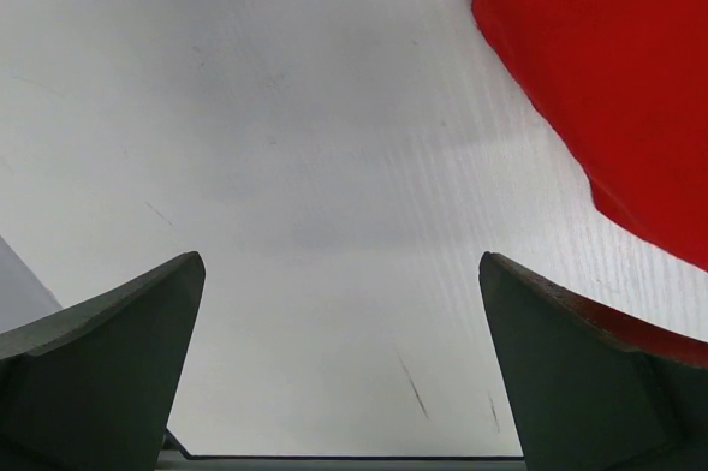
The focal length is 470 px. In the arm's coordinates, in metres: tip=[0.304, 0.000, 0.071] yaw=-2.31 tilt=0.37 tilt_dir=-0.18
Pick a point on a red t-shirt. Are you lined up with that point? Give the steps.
Red t-shirt: pixel (630, 70)
Spot straight below the gripper: (370, 171)
Gap right in the picture ≈ 0.084 m
Gap up in the picture ≈ 0.051 m
Picture right, in the arm's axes = (cos(yaw), sin(yaw)) = (cos(-2.31), sin(-2.31)) = (-0.674, -0.739)
Picture up, in the arm's axes = (-sin(yaw), cos(yaw)) = (0.739, -0.674)
Move = gap right × picture right + gap up × picture up = 0.084 × (-0.674, -0.739) + 0.051 × (0.739, -0.674) = (-0.019, -0.096) m
Target = tip + move = (0.304, 0.000) + (-0.019, -0.096) = (0.285, -0.096) m
Distance to move = √((-0.019)² + (-0.096)²) = 0.098 m
Lined up (within 0.02 m)? 0.098 ≥ 0.02, so no
